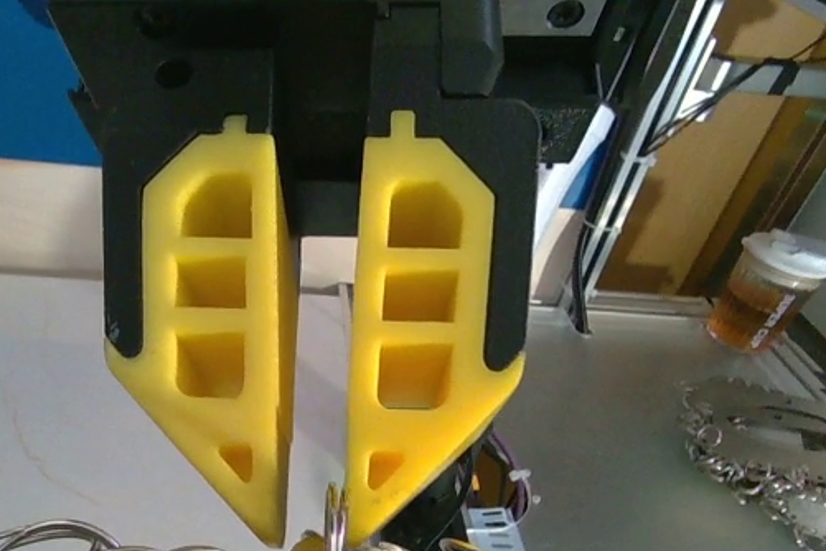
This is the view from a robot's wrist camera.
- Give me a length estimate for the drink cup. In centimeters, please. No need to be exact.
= 14
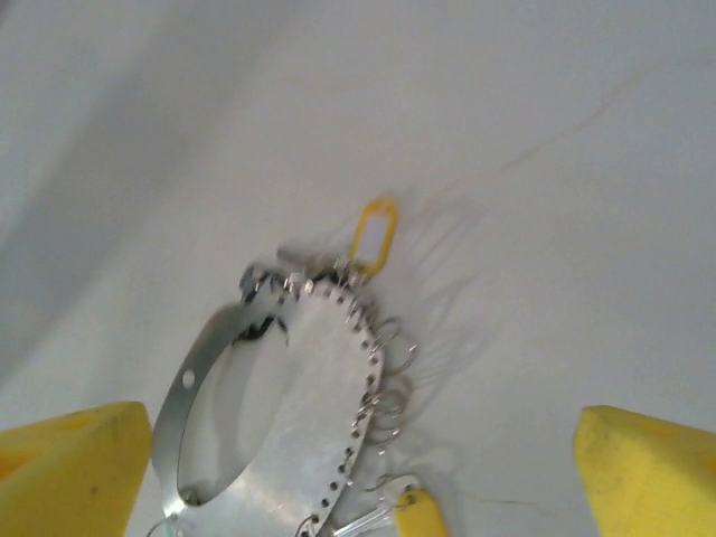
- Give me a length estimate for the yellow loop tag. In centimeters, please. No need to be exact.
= 5
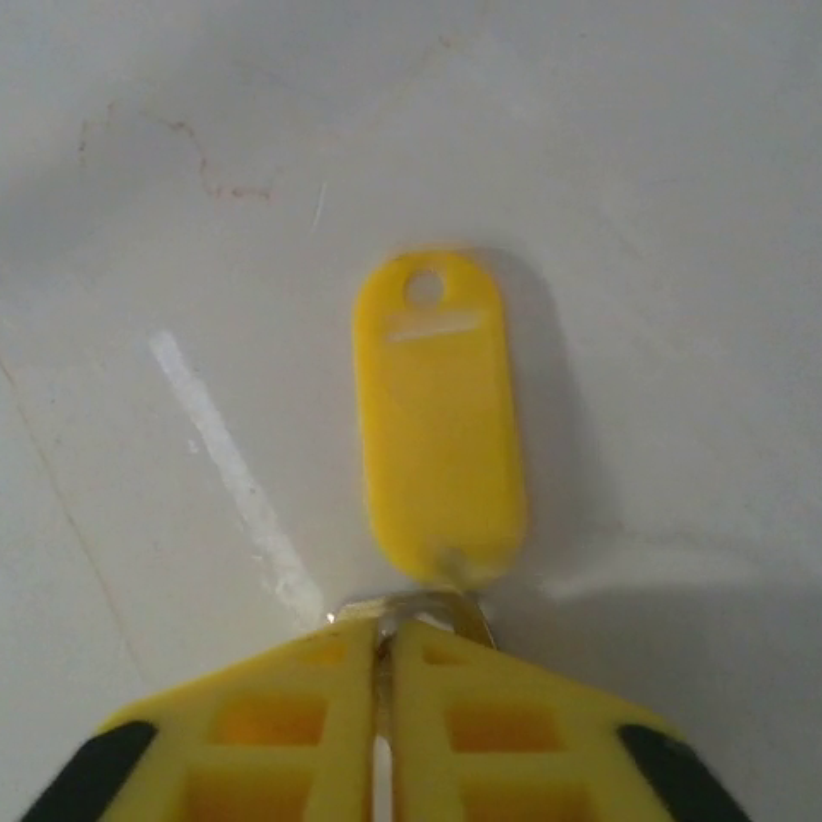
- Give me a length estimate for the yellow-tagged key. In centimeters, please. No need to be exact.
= 5
